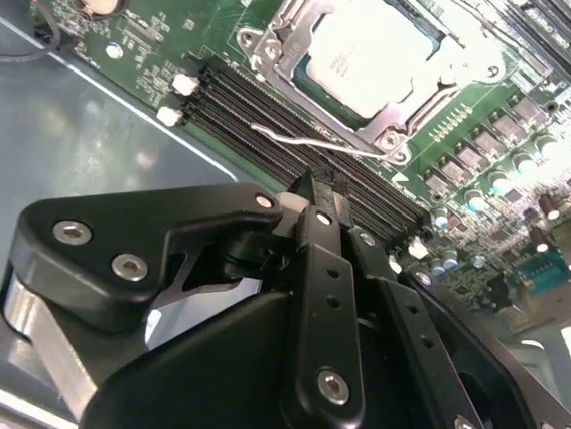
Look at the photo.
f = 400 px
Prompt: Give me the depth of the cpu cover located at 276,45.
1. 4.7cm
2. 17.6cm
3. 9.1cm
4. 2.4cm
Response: 2. 17.6cm

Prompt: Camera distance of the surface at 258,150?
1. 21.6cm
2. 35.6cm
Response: 1. 21.6cm

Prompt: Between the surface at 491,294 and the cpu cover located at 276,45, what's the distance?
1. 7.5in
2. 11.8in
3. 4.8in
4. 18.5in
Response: 1. 7.5in

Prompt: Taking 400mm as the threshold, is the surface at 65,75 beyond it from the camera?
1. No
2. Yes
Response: 1. No

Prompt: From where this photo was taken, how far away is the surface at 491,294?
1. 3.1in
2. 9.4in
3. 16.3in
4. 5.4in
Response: 2. 9.4in

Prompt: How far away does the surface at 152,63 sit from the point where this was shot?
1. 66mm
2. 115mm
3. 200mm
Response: 3. 200mm

